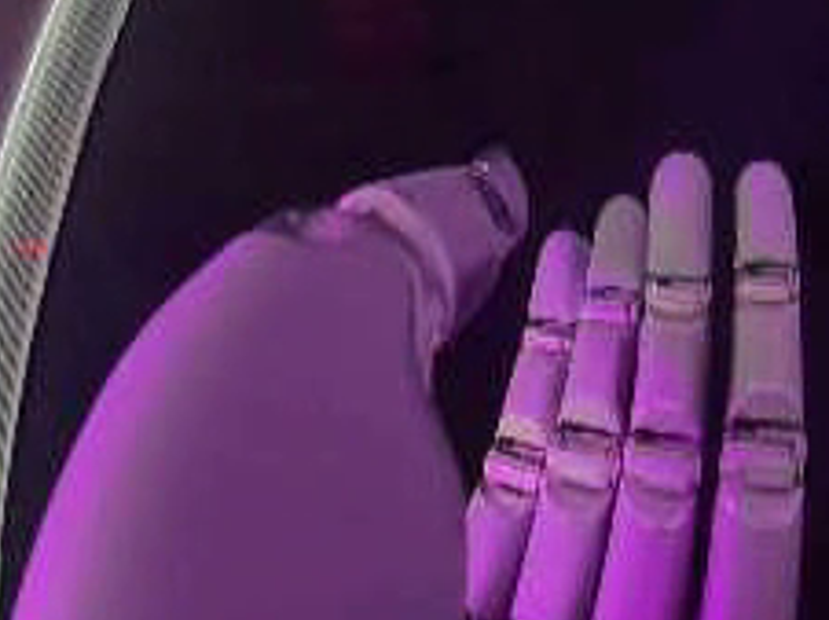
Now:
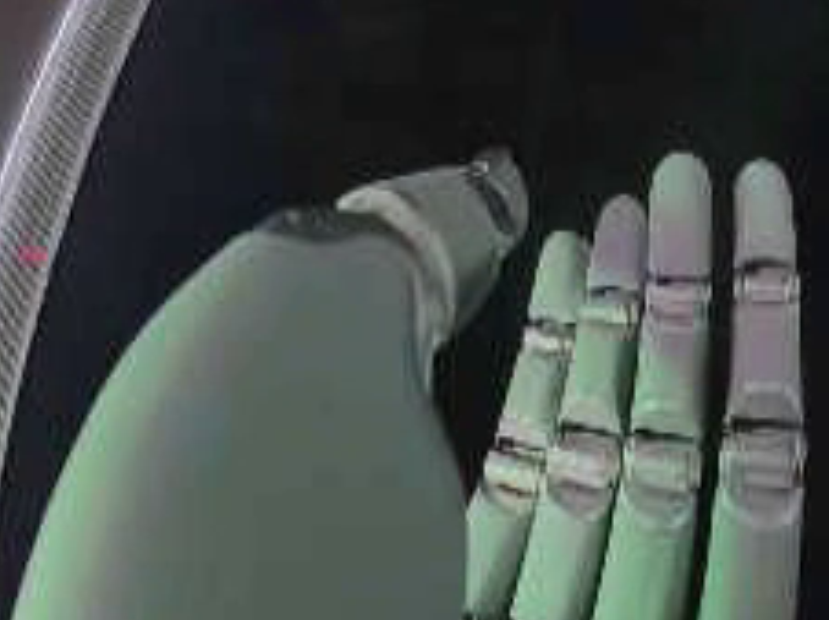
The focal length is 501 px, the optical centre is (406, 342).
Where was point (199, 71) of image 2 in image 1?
[189, 55]
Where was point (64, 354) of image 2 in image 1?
[64, 346]
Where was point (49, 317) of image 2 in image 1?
[48, 311]
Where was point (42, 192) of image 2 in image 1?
[36, 187]
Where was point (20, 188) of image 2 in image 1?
[14, 185]
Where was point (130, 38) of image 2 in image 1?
[118, 27]
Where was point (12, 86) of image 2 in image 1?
[2, 83]
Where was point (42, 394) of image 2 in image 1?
[44, 388]
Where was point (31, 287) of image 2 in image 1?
[30, 285]
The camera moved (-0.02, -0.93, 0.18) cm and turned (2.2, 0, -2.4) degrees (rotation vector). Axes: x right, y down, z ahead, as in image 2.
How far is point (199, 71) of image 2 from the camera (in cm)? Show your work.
In image 1: (189, 55)
Lens distortion: too large to triangulate
Depth ≈ 119.1 cm
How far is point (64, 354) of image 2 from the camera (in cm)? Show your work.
In image 1: (64, 346)
Lens distortion: too large to triangulate
Depth ≈ 117.4 cm
